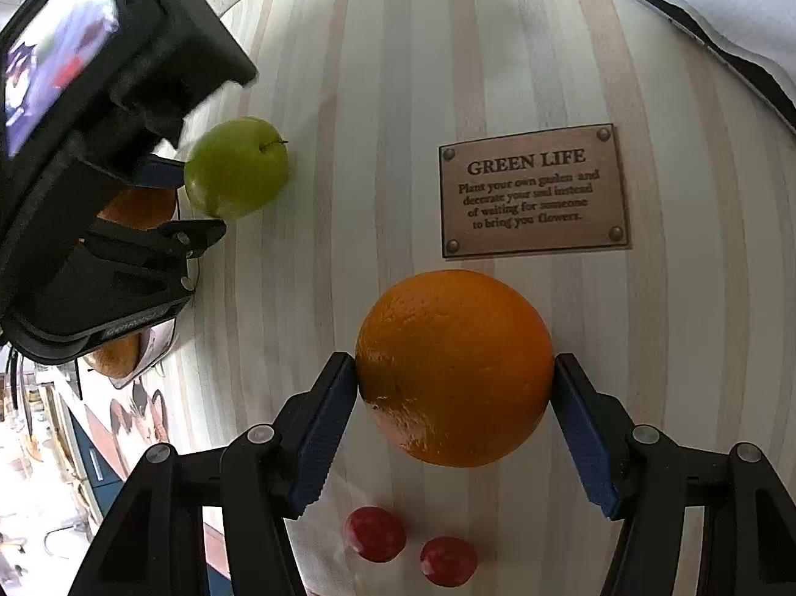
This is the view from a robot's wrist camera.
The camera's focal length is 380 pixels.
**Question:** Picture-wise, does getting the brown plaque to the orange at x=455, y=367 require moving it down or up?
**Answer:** down

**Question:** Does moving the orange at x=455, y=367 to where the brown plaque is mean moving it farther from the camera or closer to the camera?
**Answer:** farther

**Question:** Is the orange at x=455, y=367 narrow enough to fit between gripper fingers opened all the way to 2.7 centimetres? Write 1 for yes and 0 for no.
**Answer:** 0

